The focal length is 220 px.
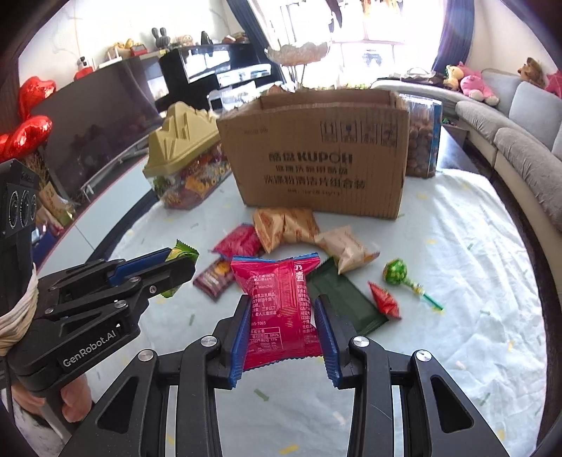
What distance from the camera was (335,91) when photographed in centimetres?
27.5

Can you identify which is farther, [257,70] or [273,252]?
[257,70]

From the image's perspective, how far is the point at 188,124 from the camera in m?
0.333

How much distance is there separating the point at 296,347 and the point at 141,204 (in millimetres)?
1362

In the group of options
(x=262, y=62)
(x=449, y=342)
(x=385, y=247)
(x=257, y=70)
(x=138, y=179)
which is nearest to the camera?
(x=449, y=342)

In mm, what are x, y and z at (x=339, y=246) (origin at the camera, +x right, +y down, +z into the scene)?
(56, 4, 216)

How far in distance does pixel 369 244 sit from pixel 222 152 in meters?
0.342

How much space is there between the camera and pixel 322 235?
0.791 ft

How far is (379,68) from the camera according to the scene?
253.3 centimetres

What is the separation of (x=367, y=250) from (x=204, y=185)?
30.7cm

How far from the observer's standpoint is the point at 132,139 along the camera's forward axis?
4.288 feet

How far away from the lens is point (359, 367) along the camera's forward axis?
6.3 centimetres

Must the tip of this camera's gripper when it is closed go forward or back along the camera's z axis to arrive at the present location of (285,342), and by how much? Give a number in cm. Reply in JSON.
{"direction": "back", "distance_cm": 3.7}

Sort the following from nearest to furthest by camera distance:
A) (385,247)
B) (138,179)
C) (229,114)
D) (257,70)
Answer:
(385,247) < (229,114) < (138,179) < (257,70)

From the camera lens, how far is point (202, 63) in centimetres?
166.3

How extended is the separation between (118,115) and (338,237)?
1.940m

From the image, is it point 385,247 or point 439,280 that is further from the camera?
point 385,247

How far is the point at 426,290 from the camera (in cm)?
18.4

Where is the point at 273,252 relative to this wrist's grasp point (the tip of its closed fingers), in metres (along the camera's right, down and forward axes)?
(-0.014, -0.024, 0.132)

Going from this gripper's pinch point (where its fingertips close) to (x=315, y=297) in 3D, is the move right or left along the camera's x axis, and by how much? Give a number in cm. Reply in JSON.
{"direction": "right", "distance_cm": 2.8}

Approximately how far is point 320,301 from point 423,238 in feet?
0.677

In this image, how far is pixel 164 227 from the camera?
35.3 centimetres

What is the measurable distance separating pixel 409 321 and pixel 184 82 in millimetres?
1986

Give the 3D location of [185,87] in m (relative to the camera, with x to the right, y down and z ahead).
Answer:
(-0.803, -1.266, 1.296)

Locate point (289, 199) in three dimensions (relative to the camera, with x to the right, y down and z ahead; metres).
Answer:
(0.008, -0.059, 0.298)

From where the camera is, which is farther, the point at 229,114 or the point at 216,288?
the point at 229,114

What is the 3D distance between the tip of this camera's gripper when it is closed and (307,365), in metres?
0.078
